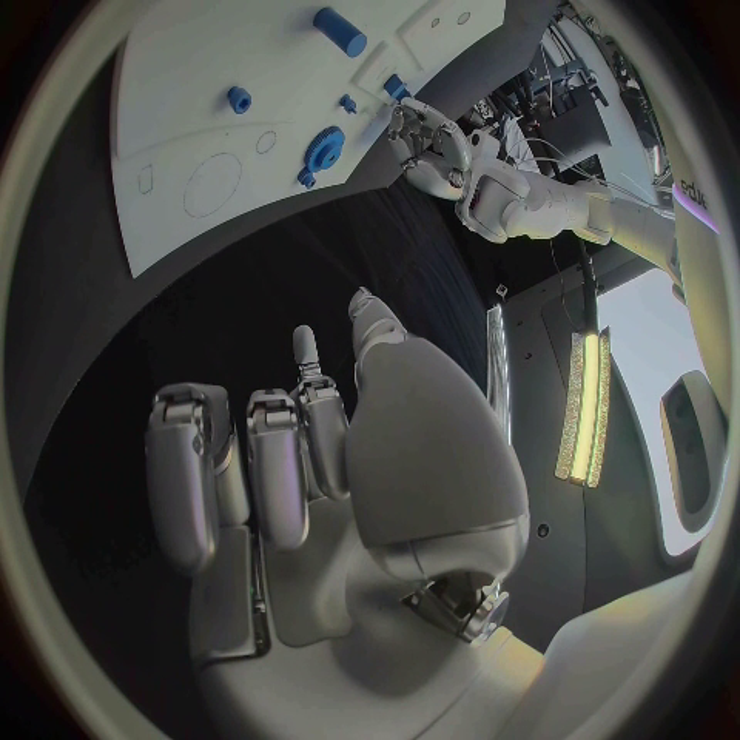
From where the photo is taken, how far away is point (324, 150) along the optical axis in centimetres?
20.7

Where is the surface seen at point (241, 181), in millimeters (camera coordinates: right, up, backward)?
(-131, 160, -163)

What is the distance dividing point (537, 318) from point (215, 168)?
9.511 feet

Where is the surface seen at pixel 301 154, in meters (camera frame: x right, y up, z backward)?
(-0.079, 0.217, -0.202)

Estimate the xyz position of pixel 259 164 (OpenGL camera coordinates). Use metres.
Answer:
(-0.112, 0.176, -0.164)

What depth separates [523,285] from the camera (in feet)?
7.916

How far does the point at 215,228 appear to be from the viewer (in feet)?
0.656

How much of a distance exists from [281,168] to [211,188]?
9.5 cm

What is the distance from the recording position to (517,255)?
227.1 centimetres

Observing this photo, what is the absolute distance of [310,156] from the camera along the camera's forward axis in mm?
205

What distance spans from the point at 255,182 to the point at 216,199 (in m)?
0.050

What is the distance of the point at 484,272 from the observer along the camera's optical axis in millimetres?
2619

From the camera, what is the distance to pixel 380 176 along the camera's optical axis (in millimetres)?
530

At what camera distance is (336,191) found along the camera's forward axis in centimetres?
41.5

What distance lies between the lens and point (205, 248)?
0.690 feet
